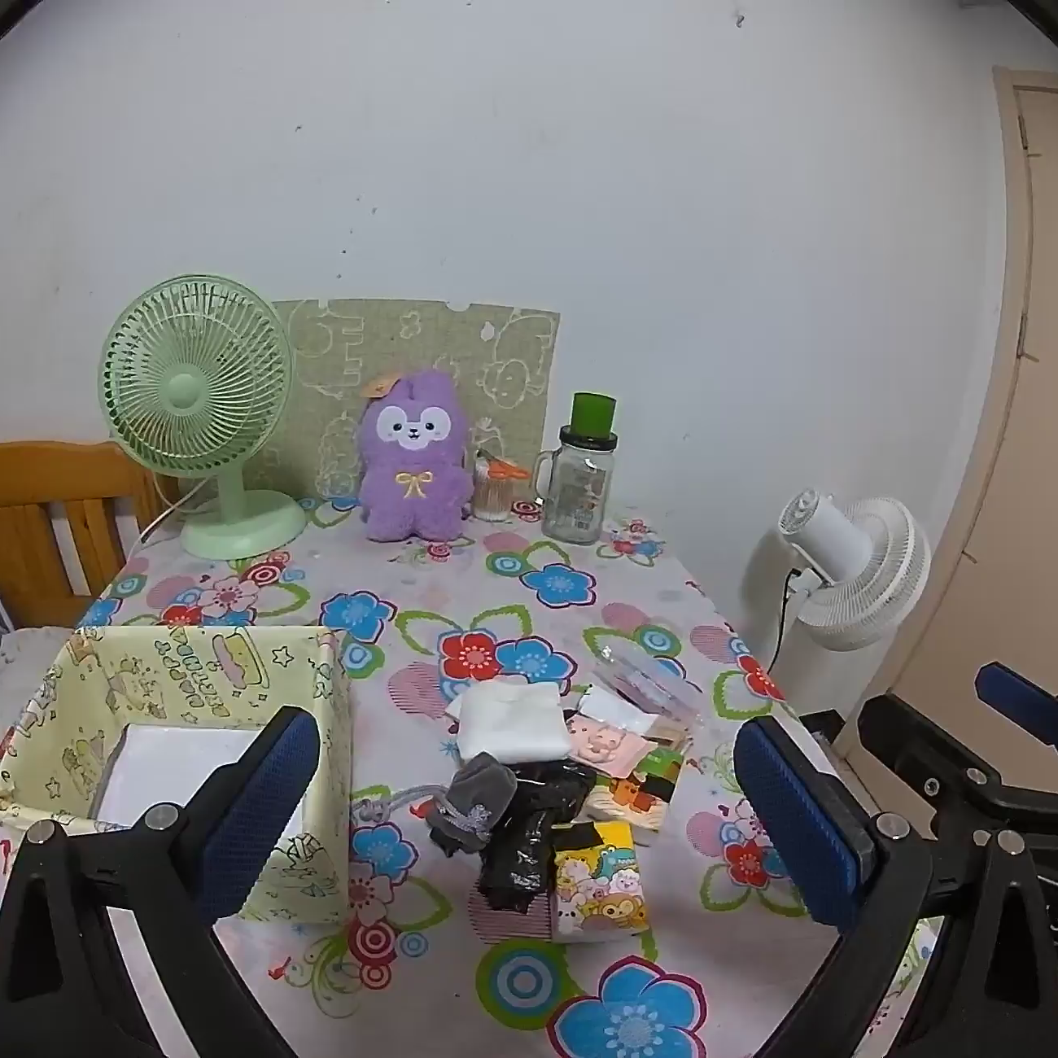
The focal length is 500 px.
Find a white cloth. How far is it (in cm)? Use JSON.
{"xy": [511, 721], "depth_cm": 32.5}
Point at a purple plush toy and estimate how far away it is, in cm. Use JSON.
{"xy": [417, 487], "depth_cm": 57.4}
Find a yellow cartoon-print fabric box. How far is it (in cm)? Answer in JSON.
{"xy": [145, 674], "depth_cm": 26.2}
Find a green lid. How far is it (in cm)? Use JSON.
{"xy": [592, 409], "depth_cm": 56.7}
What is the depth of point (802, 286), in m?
0.64
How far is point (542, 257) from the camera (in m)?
0.58
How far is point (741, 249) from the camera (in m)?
0.60
